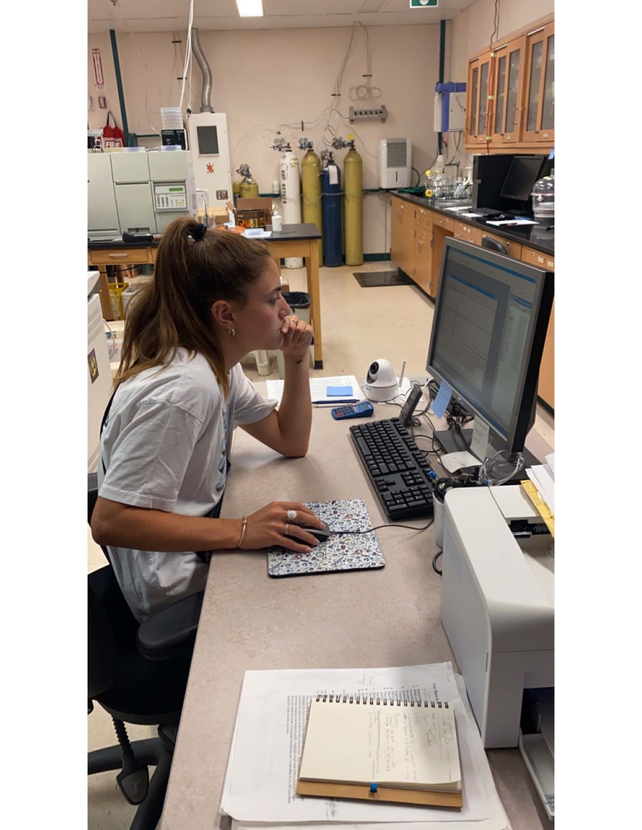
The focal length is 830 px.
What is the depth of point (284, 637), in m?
1.256
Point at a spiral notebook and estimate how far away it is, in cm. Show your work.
Position in the image: (381, 750)
Opposite edges: (305, 742), (458, 759)
Size in the image = √((458 − 305)² + (759 − 742)²) = 154 px
Physical size ≈ 20.2 cm
Depth = focal length × physical size / size in the image = 830 × 20.2 / 154 = 108.9 cm
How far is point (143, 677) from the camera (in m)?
1.477
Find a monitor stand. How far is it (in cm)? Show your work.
Position in the image: (464, 444)
Opposite edges: (434, 433), (541, 463)
Size in the image = √((541 − 434)² + (463 − 433)²) = 111 px
Physical size ≈ 23.4 cm
Depth = focal length × physical size / size in the image = 830 × 23.4 / 111 = 175.0 cm
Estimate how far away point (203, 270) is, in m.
1.606
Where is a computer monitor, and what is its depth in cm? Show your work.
Position in the image: (489, 339)
Opposite edges: (484, 248), (496, 449)
Size in the image = √((496 − 484)² + (449 − 248)²) = 201 px
Physical size ≈ 36.8 cm
Depth = focal length × physical size / size in the image = 830 × 36.8 / 201 = 152.0 cm
